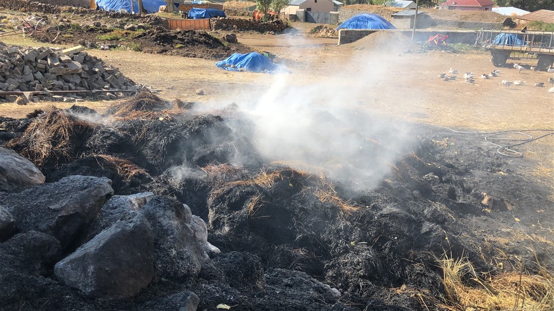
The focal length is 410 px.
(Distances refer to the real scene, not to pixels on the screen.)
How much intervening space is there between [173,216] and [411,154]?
4460mm

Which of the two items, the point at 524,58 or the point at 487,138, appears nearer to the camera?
the point at 487,138

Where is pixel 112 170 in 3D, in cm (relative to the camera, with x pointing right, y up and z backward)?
(-192, -17, -476)

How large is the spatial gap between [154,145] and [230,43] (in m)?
17.3

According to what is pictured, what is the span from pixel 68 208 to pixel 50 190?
1.41 ft

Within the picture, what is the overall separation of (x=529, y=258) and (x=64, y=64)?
32.0 ft

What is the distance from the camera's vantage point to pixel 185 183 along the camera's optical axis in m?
4.70

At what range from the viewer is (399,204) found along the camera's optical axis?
4.83 meters

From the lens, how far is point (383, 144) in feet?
21.7

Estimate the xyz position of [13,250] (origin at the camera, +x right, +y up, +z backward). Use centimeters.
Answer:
(-165, -60, -255)

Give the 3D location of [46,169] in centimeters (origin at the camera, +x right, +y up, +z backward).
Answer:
(-263, -15, -463)

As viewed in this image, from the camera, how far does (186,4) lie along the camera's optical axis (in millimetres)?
38406

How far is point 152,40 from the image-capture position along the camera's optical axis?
19234mm

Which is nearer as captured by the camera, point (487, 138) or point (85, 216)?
point (85, 216)

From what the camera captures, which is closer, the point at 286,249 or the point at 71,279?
the point at 71,279

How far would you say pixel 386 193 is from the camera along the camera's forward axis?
16.7 feet

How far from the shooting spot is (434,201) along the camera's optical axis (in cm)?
552

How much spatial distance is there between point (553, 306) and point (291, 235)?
7.54 ft

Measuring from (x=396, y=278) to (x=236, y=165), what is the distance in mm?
2273

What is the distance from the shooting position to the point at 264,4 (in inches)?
1307

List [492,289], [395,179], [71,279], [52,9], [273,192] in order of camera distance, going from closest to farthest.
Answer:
[71,279]
[492,289]
[273,192]
[395,179]
[52,9]

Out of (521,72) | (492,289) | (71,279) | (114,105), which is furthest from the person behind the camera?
(521,72)

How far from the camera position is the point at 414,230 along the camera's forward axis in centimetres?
440
